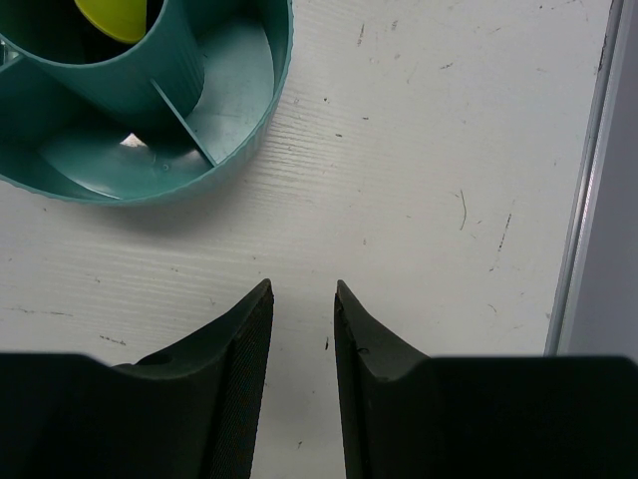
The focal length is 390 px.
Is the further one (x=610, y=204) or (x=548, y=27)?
(x=610, y=204)

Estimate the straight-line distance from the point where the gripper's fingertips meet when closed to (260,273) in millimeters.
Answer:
113

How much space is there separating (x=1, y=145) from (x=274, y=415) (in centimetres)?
21.7

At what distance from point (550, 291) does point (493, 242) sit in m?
0.06

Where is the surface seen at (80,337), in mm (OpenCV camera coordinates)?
(-149, 57, 241)

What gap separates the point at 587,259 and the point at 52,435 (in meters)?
0.38

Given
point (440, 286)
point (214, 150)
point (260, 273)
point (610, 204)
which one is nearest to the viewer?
point (214, 150)

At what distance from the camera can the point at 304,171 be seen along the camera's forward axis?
0.849 feet

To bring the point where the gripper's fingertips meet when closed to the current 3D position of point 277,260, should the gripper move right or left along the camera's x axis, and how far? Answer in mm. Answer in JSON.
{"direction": "left", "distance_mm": 21}

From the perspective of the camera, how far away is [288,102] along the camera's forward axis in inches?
10.01

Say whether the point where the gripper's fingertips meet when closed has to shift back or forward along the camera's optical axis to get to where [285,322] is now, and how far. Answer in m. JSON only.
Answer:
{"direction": "forward", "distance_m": 0.113}

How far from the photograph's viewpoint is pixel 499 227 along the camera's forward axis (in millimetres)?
287

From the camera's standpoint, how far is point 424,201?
27.5 centimetres

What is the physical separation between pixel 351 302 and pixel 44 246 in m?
0.21

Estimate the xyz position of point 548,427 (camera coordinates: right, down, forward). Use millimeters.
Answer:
(18, 14, 30)

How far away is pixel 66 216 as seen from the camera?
0.23 m

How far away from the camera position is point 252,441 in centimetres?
11.2

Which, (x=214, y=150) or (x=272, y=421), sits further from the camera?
(x=272, y=421)

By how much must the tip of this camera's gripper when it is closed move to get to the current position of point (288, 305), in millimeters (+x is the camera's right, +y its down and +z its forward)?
(-14, 24, 113)

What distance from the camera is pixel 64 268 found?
0.775 feet

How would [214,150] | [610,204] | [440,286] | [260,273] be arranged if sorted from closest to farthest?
[214,150]
[260,273]
[440,286]
[610,204]

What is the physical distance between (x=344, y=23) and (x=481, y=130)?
0.12 meters

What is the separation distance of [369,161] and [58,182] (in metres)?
0.18

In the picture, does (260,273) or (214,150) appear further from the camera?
(260,273)

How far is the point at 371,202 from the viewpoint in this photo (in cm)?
26.8

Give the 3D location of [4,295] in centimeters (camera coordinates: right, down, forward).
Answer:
(-18.9, 3.0, 23.1)

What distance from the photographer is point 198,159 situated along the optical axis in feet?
0.76
